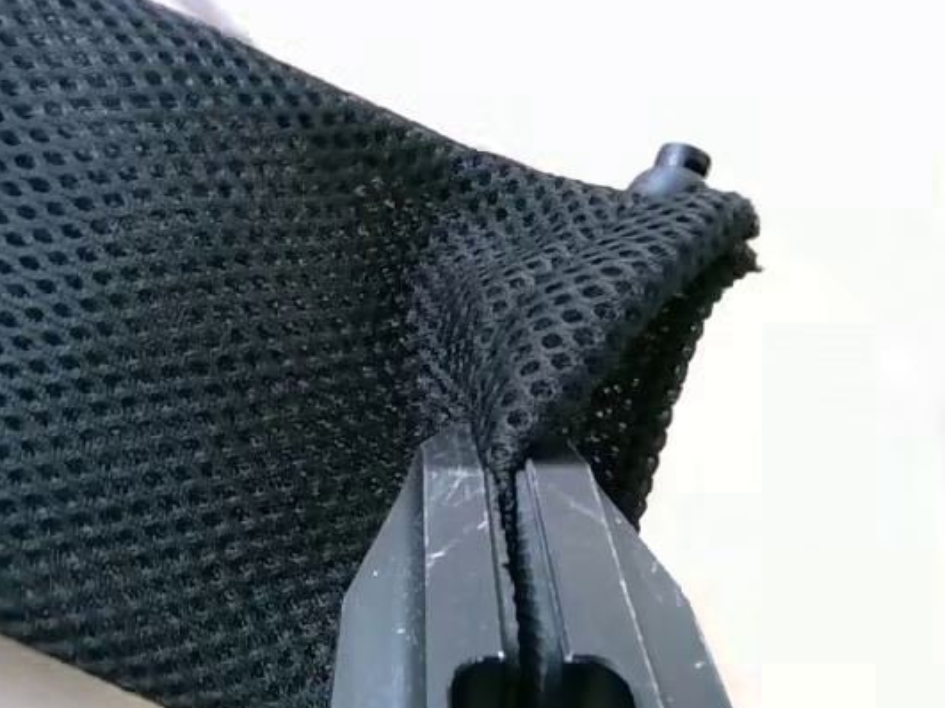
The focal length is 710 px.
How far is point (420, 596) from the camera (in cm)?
6.1
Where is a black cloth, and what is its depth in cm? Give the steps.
Position in the image: (177, 292)
Edge pixels: (112, 680), (316, 81)
Size in the image = √((316 - 112)² + (680 - 81)²) = 633 px
Real size ≈ 8.9 cm
Depth = focal length · real size / size in the image = 710 · 8.9 / 633 = 10.0 cm
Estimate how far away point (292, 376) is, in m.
0.103
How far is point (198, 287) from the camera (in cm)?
10.0
